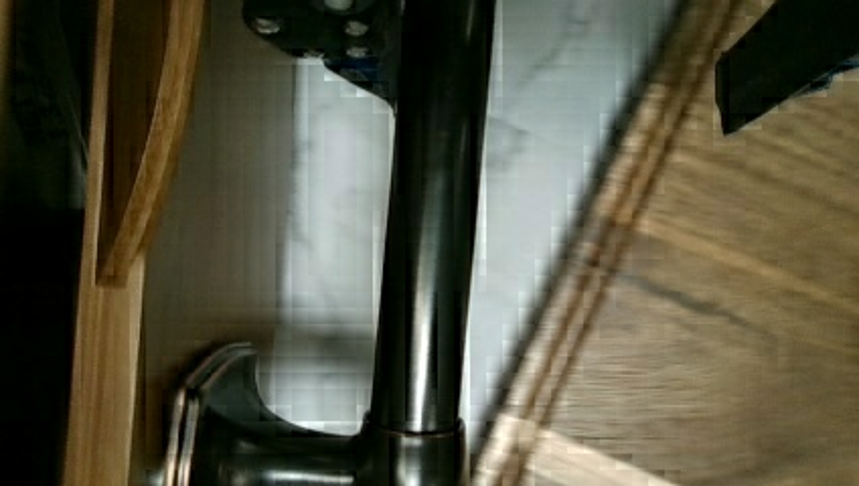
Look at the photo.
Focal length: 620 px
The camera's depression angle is 88°.
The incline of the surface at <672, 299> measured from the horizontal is 2°.
